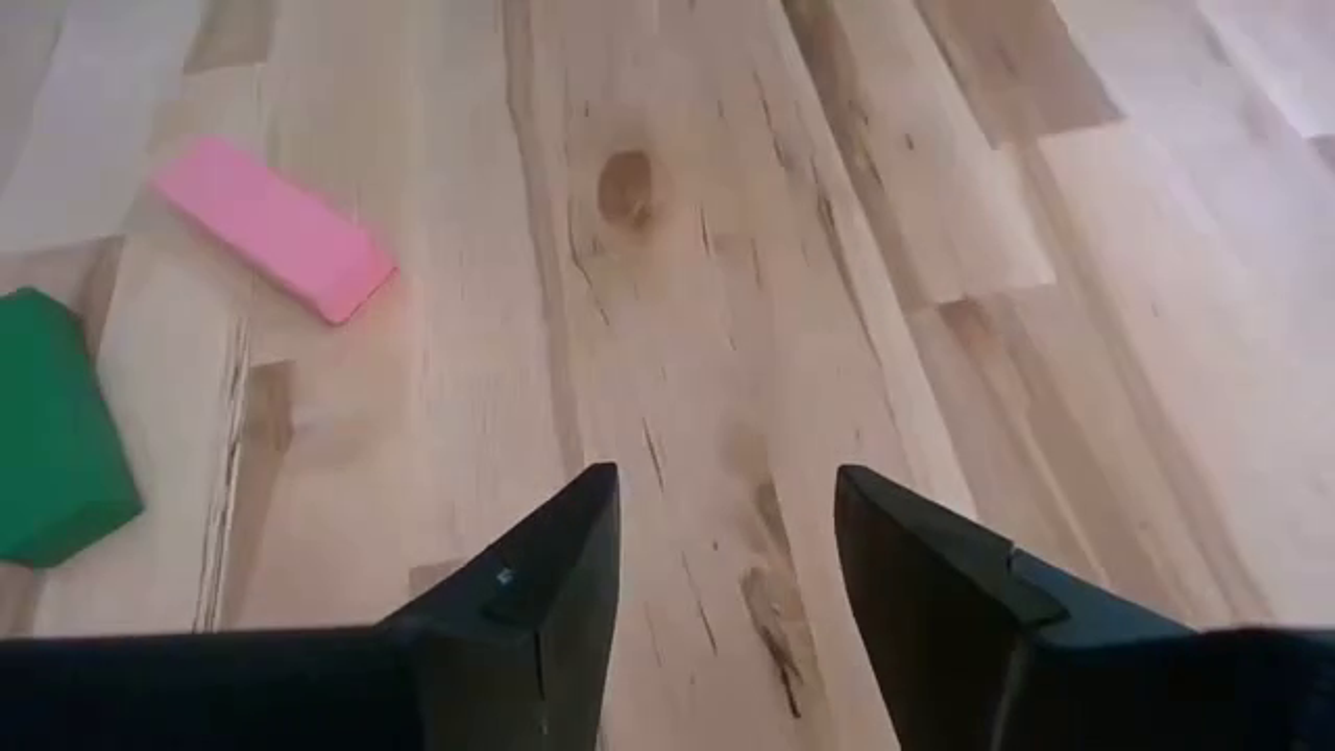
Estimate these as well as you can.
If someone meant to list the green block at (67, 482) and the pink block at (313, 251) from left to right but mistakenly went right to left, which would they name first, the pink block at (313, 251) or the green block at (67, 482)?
the pink block
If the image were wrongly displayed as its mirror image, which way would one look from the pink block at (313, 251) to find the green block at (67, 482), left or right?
right
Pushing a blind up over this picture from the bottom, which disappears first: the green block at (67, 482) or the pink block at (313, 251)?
the green block
